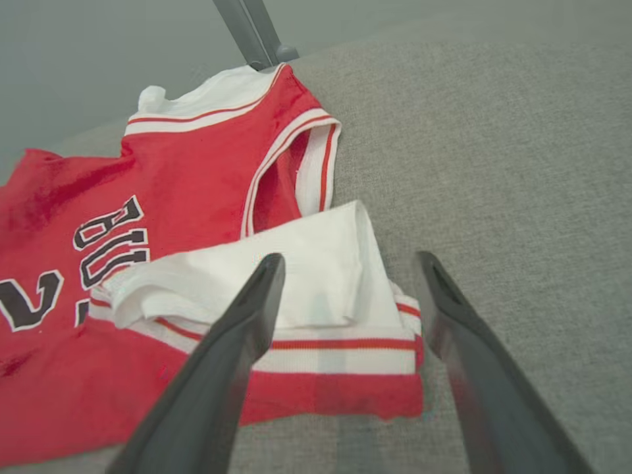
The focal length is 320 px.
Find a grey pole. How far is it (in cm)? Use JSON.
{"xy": [251, 29], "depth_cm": 56.2}
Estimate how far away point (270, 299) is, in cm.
8.9
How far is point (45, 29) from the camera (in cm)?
51.8
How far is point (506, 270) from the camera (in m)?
0.15
